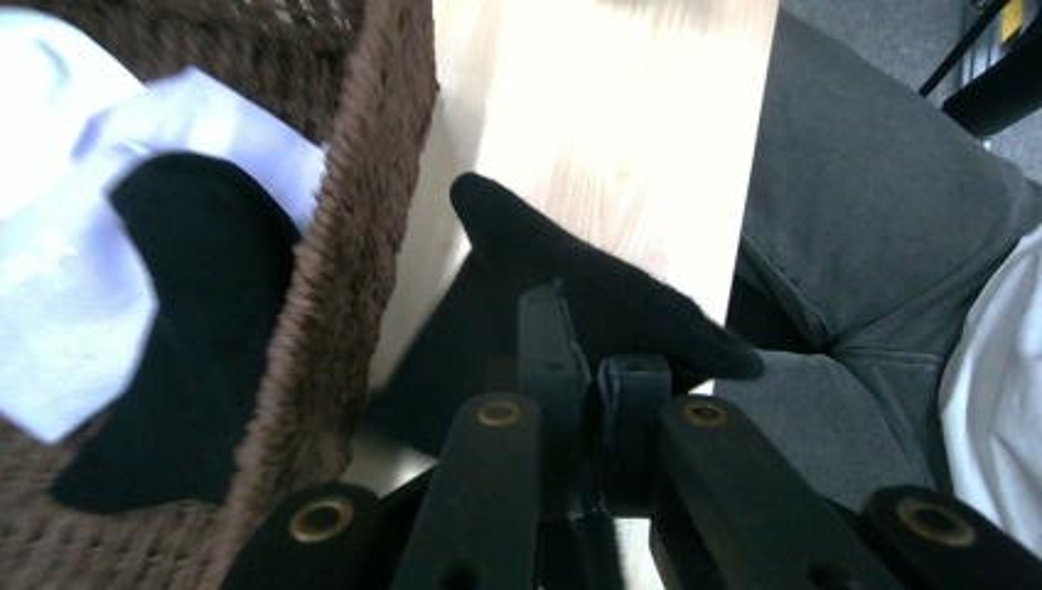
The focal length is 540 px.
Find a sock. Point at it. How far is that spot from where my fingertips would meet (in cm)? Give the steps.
Where the fingertips would meet: pixel (566, 330), depth ≈ 11.4 cm
Sock: pixel (212, 229), depth ≈ 18.3 cm
Ahead = object depth - fingertip depth = 18.3 - 11.4 = 6.9 cm
Right of the fingertips ≈ -11.6 cm
Down from the fingertips ≈ -3.0 cm
Straight-line distance = sqrt(ahead^2 + right^2 + down^2) = sqrt(6.9^2 + (-11.6)^2 + (-3.0)^2) = 13.8 cm
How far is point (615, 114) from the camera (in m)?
0.284
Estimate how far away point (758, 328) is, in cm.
49.2
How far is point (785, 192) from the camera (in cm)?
41.2
